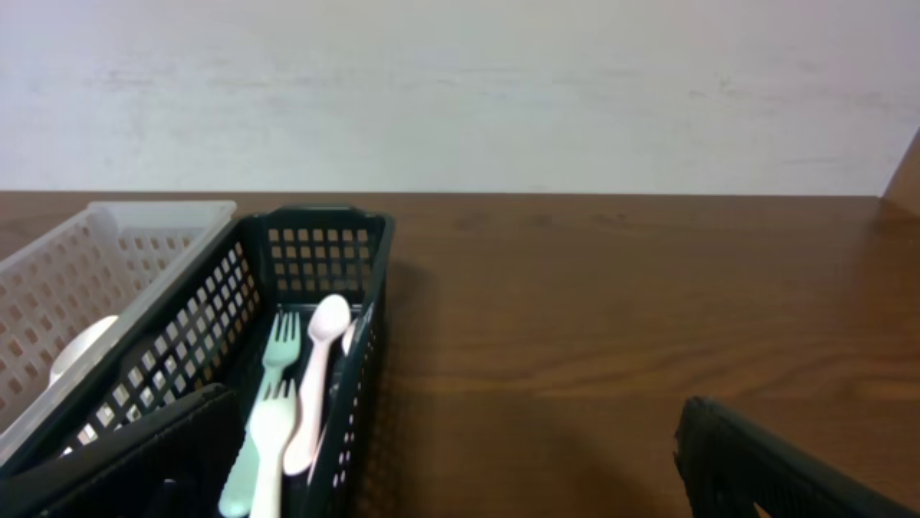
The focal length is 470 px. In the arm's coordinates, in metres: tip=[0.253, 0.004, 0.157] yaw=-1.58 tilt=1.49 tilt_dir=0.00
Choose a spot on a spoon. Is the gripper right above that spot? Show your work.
Spoon: at (331, 321)
Going straight down, the gripper lands: below the image
Error right in the image: about -0.103 m
Error up in the image: about 0.216 m
Image right, in the arm's axes = (cos(yaw), sin(yaw)) = (cos(-1.58), sin(-1.58)) = (-0.009, -1.000)
Image up, in the arm's axes = (-sin(yaw), cos(yaw)) = (1.000, -0.009)
Move = error right * image right + error up * image up = -0.103 * (-0.009, -1.000) + 0.216 * (1.000, -0.009) = (0.217, 0.101) m
Goal = tip + move = (0.253, 0.004) + (0.217, 0.101) = (0.470, 0.105) m
Distance to move = sqrt(0.217^2 + 0.101^2) = 0.239 m
Lined up (within 0.02 m)? 0.239 >= 0.02, so no
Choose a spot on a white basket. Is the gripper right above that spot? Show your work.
White basket: at (97, 268)
Going straight down, the gripper lands: below the image
Error right in the image: about -0.286 m
Error up in the image: about 0.240 m
Image right, in the arm's axes = (cos(yaw), sin(yaw)) = (cos(-1.58), sin(-1.58)) = (-0.009, -1.000)
Image up, in the arm's axes = (-sin(yaw), cos(yaw)) = (1.000, -0.009)
Move = error right * image right + error up * image up = -0.286 * (-0.009, -1.000) + 0.240 * (1.000, -0.009) = (0.243, 0.284) m
Goal = tip + move = (0.253, 0.004) + (0.243, 0.284) = (0.496, 0.288) m
Distance to move = sqrt(0.243^2 + 0.284^2) = 0.374 m
Lined up (within 0.02 m)? 0.374 >= 0.02, so no
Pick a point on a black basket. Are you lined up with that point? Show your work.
Black basket: at (289, 256)
Going straight down, the gripper lands: below the image
Error right in the image: about -0.141 m
Error up in the image: about 0.260 m
Image right, in the arm's axes = (cos(yaw), sin(yaw)) = (cos(-1.58), sin(-1.58)) = (-0.009, -1.000)
Image up, in the arm's axes = (-sin(yaw), cos(yaw)) = (1.000, -0.009)
Move = error right * image right + error up * image up = -0.141 * (-0.009, -1.000) + 0.260 * (1.000, -0.009) = (0.261, 0.139) m
Goal = tip + move = (0.253, 0.004) + (0.261, 0.139) = (0.514, 0.143) m
Distance to move = sqrt(0.261^2 + 0.139^2) = 0.296 m
Lined up (within 0.02 m)? 0.296 >= 0.02, so no
